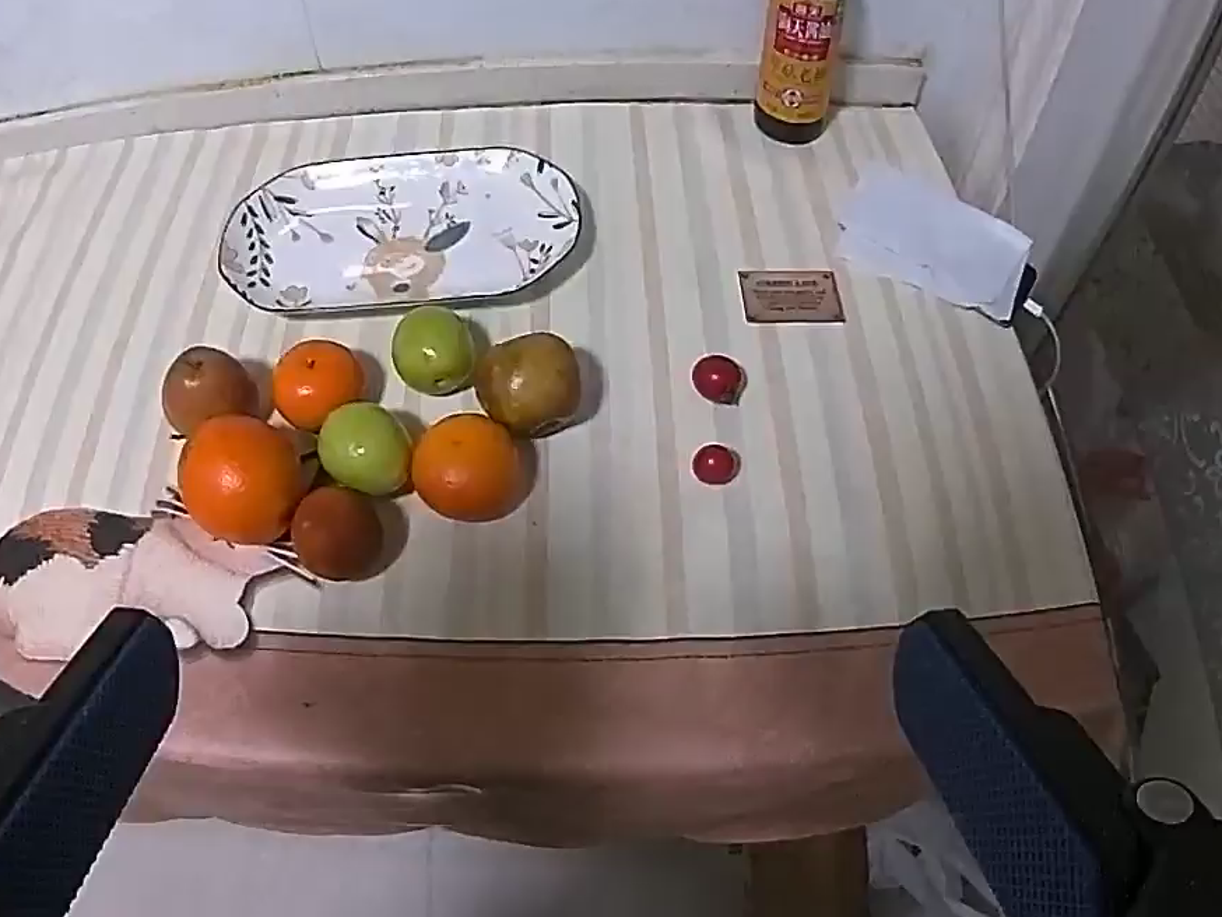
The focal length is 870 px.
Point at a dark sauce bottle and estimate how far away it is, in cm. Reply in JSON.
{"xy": [804, 21], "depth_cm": 58.9}
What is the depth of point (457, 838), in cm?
104.6
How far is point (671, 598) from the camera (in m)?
0.475
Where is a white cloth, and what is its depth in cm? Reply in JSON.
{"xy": [941, 245], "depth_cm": 59.5}
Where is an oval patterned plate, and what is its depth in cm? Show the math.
Position in the image: (406, 234)
Endpoints: (214, 250), (589, 217)
Span in pixels = √((589 − 214)² + (250 − 217)²) = 376 px
Physical span ≈ 28.0 cm
Distance from the camera = focal length × physical span ÷ span in pixels = 870 × 28.0 ÷ 376 = 64.8 cm
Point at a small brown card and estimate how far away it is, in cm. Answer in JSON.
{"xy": [790, 297], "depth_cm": 59.4}
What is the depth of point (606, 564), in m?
0.489
